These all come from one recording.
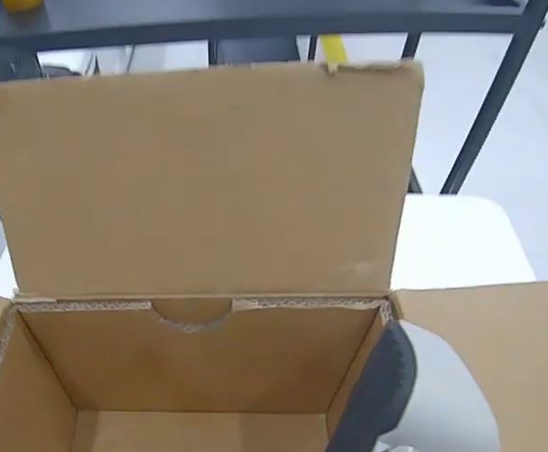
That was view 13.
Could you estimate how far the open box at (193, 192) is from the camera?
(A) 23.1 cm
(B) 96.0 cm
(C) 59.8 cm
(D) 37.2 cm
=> A
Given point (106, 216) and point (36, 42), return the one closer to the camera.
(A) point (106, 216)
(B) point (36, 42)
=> A
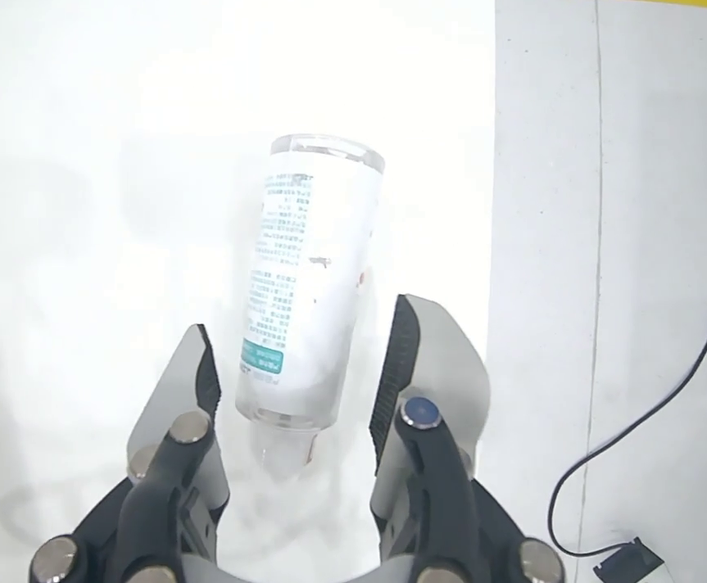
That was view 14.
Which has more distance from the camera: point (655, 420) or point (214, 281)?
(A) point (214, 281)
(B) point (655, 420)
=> B
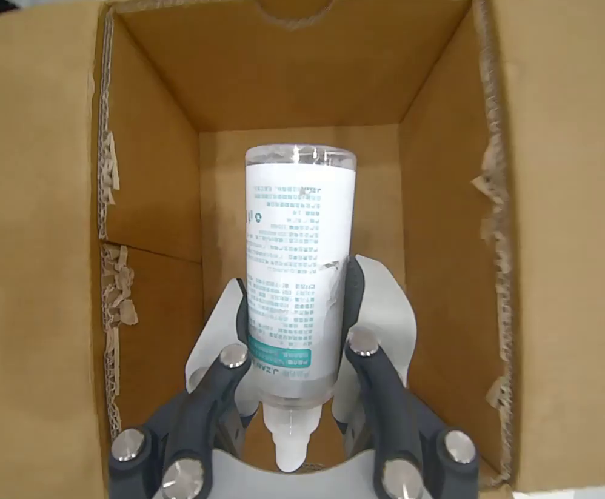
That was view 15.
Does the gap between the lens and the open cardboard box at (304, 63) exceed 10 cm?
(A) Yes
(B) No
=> A
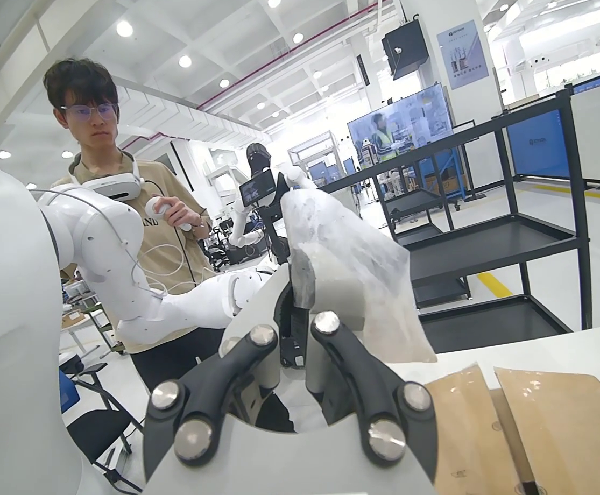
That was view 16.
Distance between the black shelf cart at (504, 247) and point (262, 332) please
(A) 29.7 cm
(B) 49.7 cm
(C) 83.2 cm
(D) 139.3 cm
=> C
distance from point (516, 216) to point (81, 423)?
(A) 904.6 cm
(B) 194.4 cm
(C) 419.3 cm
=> B
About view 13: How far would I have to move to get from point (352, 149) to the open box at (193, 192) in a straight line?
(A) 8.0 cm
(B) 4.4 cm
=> A
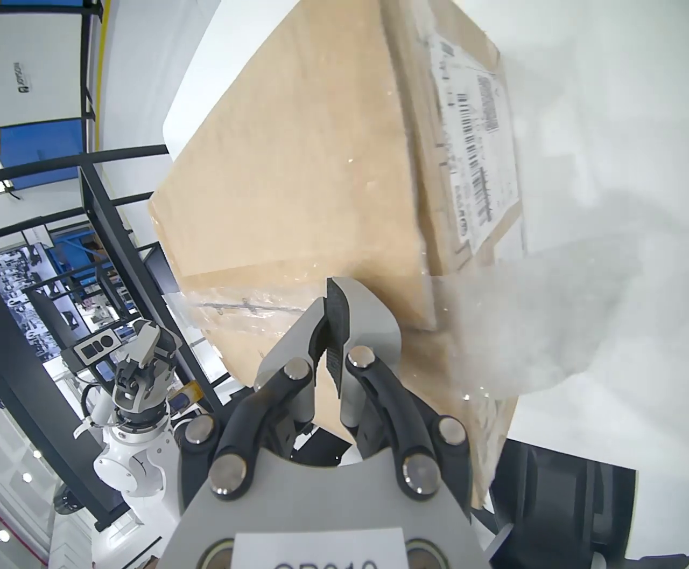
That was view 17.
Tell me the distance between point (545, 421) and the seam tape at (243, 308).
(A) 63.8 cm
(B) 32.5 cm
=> B
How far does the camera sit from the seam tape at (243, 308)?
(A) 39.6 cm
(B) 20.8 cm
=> B
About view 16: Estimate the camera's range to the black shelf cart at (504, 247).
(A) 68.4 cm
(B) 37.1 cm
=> A
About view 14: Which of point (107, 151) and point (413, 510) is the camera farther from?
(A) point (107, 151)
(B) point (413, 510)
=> A
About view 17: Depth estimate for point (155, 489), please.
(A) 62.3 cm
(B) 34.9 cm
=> B
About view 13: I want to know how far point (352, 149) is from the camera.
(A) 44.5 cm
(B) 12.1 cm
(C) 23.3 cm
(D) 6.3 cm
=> C
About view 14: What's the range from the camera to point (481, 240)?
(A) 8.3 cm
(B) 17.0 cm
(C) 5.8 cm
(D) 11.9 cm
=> B
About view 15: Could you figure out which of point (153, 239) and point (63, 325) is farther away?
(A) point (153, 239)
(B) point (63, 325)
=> A
